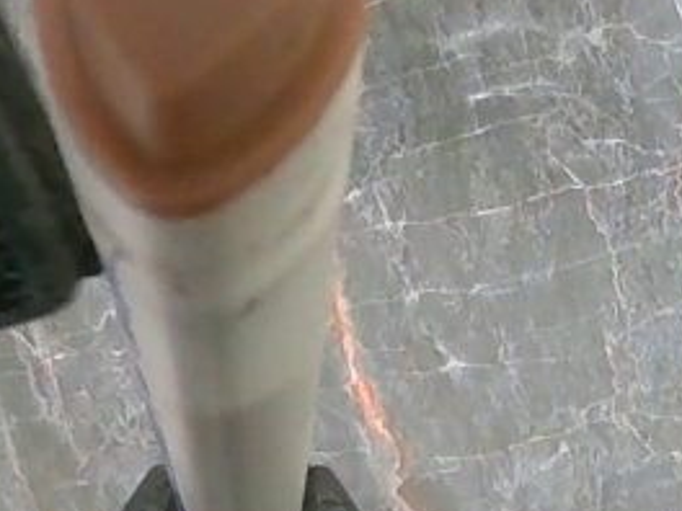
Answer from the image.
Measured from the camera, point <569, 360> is 26.9 cm away.
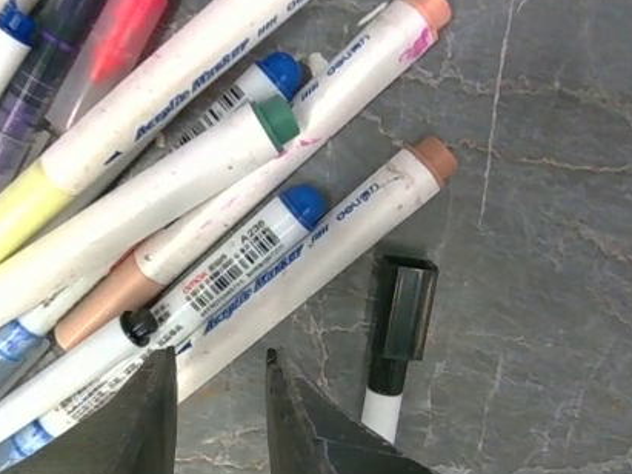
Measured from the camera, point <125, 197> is 14.8 cm away.
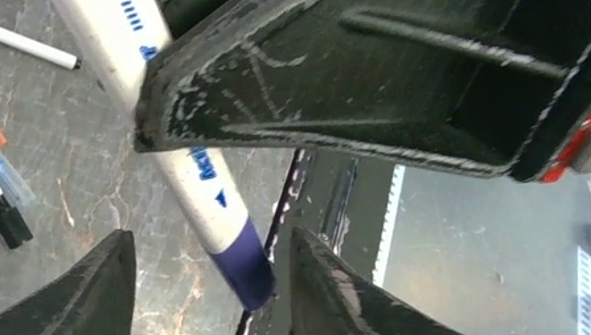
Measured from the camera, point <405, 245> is 58.2 cm away.
